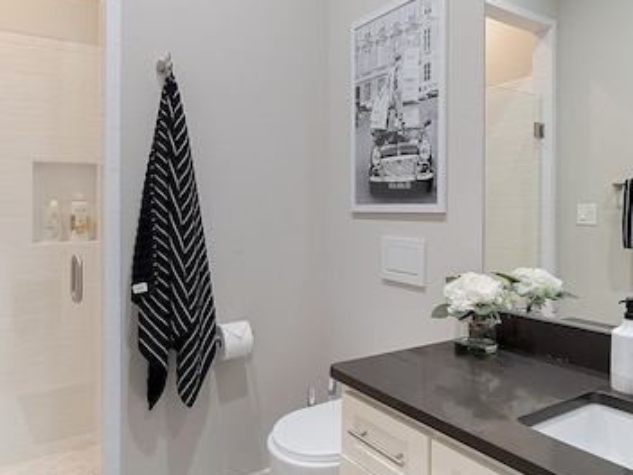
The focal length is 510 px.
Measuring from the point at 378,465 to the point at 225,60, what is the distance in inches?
61.1

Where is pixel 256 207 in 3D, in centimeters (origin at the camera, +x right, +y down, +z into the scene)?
(-24, -12, 209)

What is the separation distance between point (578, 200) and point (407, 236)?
2.05ft

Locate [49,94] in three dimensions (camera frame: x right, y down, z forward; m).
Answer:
(-1.13, -0.61, 2.19)

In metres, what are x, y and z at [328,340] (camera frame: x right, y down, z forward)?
(0.06, 0.46, 2.29)

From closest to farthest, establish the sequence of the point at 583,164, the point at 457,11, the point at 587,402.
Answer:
the point at 587,402 → the point at 583,164 → the point at 457,11

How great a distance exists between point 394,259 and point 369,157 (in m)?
0.41

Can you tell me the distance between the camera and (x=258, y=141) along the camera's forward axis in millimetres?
2075

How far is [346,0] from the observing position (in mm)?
2100

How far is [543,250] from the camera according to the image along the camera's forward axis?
1405mm

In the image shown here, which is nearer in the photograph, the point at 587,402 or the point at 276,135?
the point at 587,402

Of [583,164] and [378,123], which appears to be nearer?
[583,164]

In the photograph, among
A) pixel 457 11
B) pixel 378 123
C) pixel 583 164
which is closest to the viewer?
pixel 583 164

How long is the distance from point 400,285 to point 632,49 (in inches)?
40.2

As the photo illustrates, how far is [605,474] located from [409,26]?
150 centimetres

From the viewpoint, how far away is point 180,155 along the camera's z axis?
1.83 meters

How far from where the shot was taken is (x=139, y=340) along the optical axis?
1.83m

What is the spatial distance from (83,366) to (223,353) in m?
0.76

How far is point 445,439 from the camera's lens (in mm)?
935

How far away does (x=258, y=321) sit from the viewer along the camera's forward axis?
2.12 meters

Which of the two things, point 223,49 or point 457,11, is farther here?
point 223,49

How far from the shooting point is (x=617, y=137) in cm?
124

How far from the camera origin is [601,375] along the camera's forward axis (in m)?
1.19
